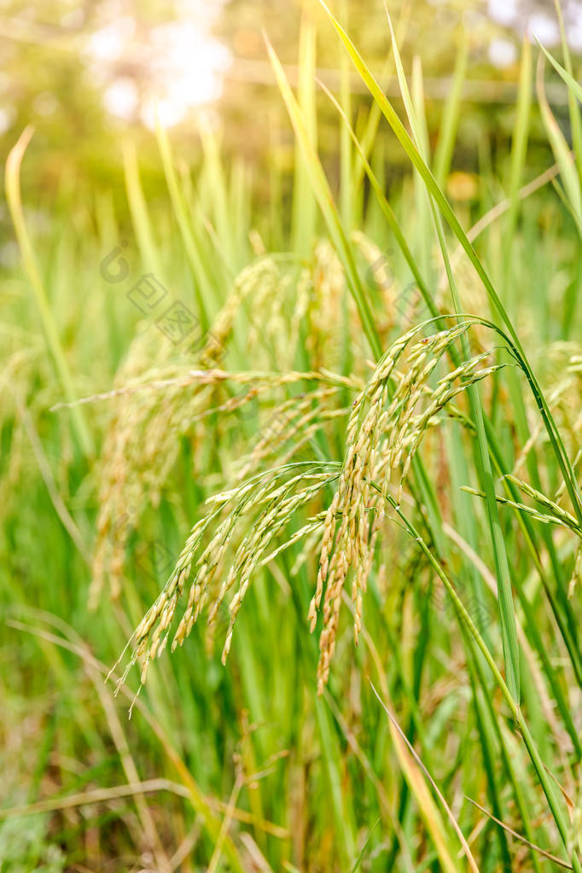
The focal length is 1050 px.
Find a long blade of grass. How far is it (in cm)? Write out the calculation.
Pixel: (477, 417)
Edges: (388, 20), (514, 695)
Apparent span = sqrt((514 - 388)^2 + (695 - 20)^2) = 687 px
Physical span ≈ 33.0 cm
Distance from the camera = focal length * physical span / apparent span = 1050 * 33.0 / 687 = 50.4 cm
